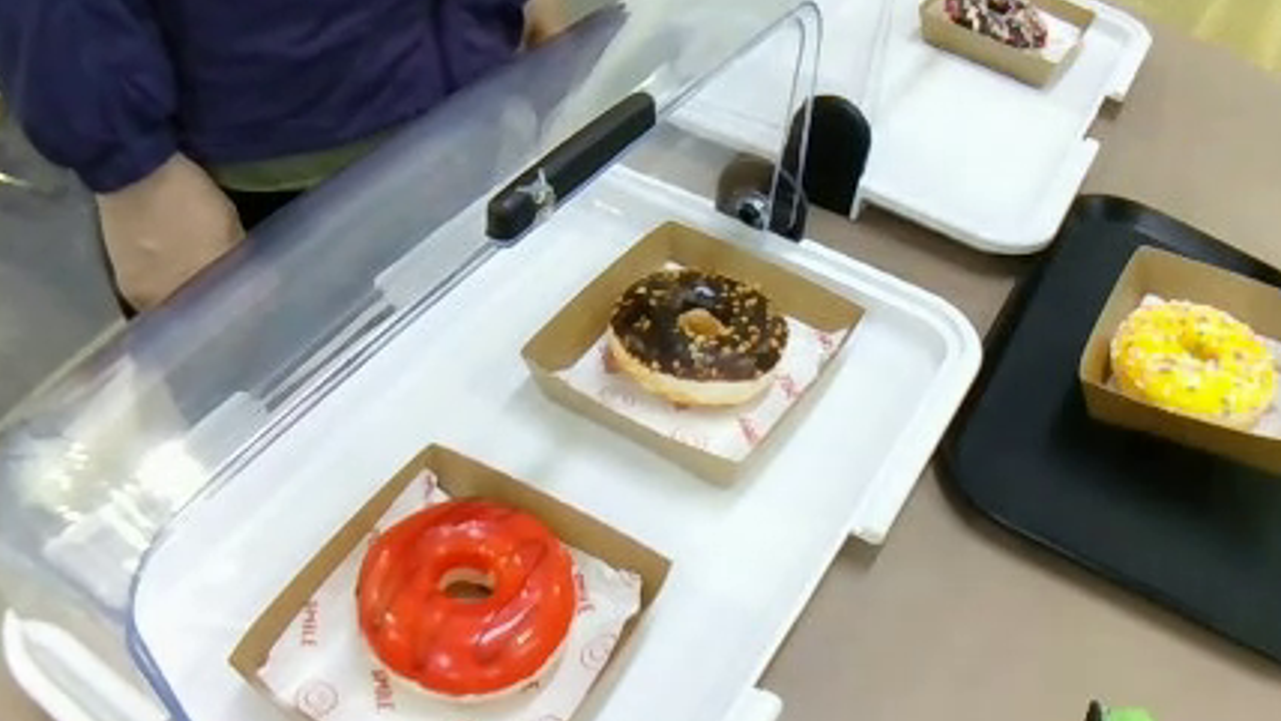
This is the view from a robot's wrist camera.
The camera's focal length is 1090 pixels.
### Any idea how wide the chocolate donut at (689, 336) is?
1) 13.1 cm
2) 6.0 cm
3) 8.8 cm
3) 8.8 cm

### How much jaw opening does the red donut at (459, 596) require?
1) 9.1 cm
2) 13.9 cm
1) 9.1 cm

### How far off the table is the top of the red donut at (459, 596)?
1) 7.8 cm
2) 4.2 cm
2) 4.2 cm

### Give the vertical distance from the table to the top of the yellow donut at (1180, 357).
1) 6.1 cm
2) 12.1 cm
1) 6.1 cm

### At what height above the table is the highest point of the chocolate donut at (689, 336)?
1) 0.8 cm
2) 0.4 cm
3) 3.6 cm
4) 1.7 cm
3) 3.6 cm

